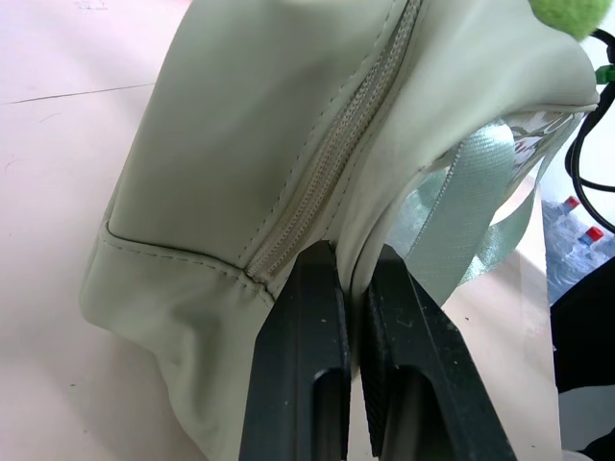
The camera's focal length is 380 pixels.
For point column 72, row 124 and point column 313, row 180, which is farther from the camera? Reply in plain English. Of point column 72, row 124 and point column 313, row 180, the one with the larger depth is point column 72, row 124.
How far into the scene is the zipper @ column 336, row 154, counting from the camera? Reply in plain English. The range from the camera to the zipper @ column 336, row 154 is 9.1 centimetres.
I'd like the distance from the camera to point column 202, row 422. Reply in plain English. Relative to the camera, point column 202, row 422 sits at a depth of 12.8 centimetres.
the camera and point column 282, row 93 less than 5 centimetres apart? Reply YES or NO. NO.
